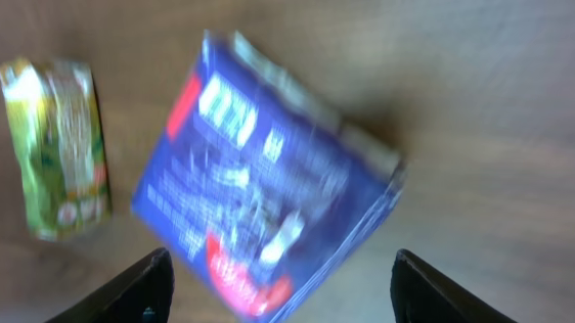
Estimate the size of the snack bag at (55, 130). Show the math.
Actual size ≈ 13.3 cm
Edge pixels: (42, 63), (75, 232)
Size in the image = sqrt((75 - 42)^2 + (232 - 63)^2) = 172 px
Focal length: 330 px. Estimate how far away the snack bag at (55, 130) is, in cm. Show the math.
Distance = focal length * actual size / size in the image = 330 * 13.3 / 172 = 25.5 cm
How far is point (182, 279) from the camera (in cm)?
28.0
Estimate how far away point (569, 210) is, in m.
0.17
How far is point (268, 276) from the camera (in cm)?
17.8
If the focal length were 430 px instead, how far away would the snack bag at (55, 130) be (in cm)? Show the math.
Distance = focal length * actual size / size in the image = 430 * 13.3 / 172 = 33.2 cm
